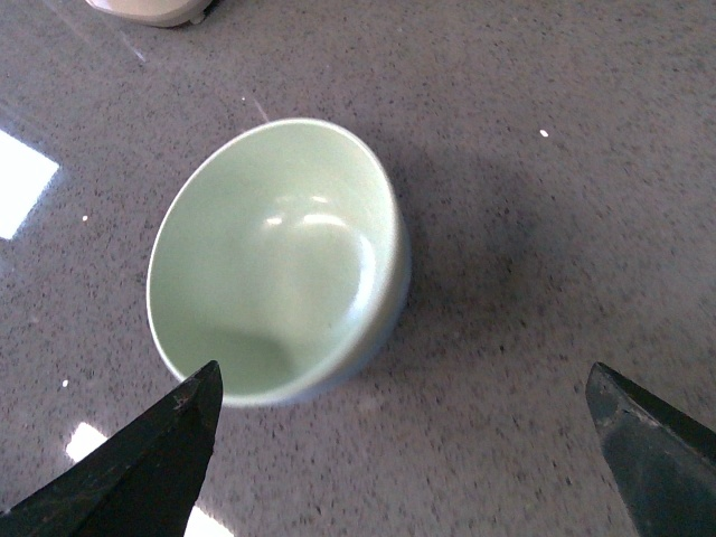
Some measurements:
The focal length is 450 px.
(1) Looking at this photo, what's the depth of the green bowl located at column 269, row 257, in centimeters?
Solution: 27.5 centimeters
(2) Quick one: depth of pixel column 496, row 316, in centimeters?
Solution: 23.7 centimeters
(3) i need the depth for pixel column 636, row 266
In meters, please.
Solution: 0.225 meters
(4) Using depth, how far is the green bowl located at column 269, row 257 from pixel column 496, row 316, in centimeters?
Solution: 13.8 centimeters
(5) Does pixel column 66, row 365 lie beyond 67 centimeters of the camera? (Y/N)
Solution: N
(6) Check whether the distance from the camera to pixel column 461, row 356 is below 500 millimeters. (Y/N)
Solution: Y
